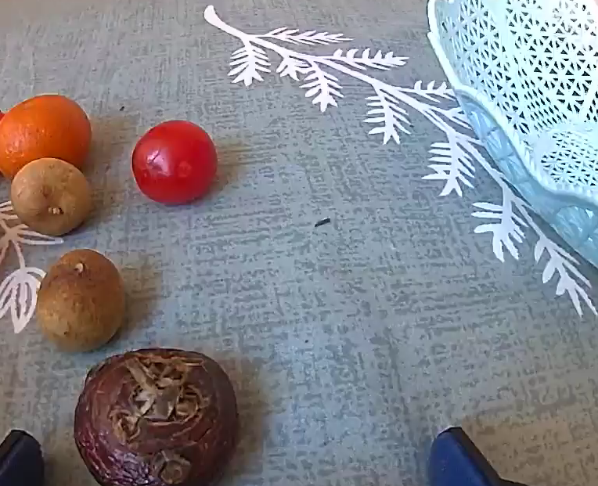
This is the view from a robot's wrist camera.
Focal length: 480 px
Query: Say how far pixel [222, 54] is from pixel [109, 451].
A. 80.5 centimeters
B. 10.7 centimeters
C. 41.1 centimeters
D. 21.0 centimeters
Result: D. 21.0 centimeters
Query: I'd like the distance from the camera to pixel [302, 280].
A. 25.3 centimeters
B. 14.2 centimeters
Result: B. 14.2 centimeters
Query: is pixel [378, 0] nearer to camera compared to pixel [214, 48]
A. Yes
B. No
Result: B. No
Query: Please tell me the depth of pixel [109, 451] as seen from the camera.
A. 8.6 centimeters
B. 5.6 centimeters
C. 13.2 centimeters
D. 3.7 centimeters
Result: A. 8.6 centimeters
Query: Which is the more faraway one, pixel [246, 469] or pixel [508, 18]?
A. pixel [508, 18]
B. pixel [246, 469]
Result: A. pixel [508, 18]
